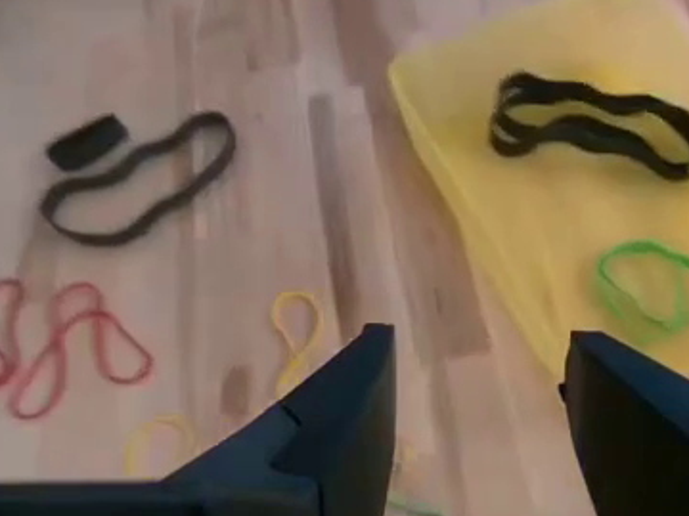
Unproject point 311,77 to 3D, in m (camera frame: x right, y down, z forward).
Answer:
(-0.024, -0.140, 0.485)

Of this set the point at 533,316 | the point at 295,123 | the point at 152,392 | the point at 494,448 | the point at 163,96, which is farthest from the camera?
the point at 163,96

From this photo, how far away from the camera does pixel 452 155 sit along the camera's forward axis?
0.425 metres

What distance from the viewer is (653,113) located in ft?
1.311

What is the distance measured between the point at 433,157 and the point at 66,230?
0.253m

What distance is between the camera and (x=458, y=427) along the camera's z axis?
339 mm

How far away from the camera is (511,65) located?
0.421 m

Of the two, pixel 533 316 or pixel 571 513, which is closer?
pixel 571 513

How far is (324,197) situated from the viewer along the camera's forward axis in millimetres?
428

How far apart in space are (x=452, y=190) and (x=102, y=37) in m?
0.345

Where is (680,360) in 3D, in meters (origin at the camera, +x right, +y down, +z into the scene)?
(0.188, 0.058, 0.329)

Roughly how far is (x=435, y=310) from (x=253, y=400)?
0.117 metres

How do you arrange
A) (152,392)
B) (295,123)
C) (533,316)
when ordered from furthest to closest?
(295,123)
(152,392)
(533,316)

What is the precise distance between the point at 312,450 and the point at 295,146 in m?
0.403

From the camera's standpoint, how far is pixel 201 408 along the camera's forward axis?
37.3 cm

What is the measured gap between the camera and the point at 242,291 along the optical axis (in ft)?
1.327

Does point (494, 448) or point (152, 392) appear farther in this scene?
point (152, 392)

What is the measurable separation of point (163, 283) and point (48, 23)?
0.300 m

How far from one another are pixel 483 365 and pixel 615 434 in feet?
0.918

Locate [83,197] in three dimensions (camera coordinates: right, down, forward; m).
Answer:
(-0.182, -0.043, 0.465)

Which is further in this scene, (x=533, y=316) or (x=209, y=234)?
(x=209, y=234)

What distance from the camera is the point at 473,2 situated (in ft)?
1.625

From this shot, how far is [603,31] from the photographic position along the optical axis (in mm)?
415
